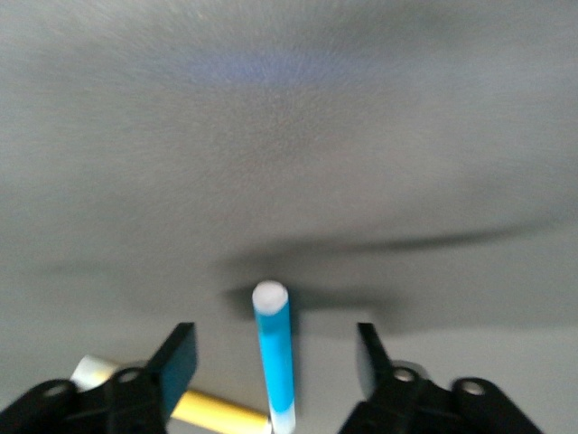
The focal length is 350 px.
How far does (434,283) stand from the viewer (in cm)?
13.6

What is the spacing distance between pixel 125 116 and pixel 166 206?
3.6cm

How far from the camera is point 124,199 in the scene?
135mm

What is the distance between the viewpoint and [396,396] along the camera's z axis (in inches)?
3.95

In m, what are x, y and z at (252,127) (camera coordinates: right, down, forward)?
(-0.012, -0.028, 0.109)

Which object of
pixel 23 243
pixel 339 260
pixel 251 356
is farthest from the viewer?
pixel 251 356

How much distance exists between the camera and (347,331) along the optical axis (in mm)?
162

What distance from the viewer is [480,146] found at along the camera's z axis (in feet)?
0.334

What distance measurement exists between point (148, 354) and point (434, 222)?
0.175 metres

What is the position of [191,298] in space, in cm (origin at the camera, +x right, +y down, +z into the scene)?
(-4.7, 3.8, 16.5)

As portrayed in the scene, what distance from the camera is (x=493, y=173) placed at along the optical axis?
0.106 m

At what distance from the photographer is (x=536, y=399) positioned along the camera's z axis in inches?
6.74

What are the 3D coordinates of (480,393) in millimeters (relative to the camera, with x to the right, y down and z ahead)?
(53, 50, 98)

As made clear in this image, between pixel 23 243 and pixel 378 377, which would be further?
pixel 23 243

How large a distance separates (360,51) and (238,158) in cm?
5.0

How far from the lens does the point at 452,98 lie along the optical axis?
3.74 inches

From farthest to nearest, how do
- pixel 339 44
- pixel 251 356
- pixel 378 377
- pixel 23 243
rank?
pixel 251 356 > pixel 23 243 > pixel 378 377 > pixel 339 44

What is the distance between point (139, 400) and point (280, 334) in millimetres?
69

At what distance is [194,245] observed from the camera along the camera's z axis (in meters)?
0.144

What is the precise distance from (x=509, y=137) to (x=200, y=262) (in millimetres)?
121

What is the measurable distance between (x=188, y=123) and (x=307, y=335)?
11.2 centimetres

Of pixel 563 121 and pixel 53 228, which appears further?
pixel 53 228

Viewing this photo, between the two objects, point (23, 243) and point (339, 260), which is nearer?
point (339, 260)
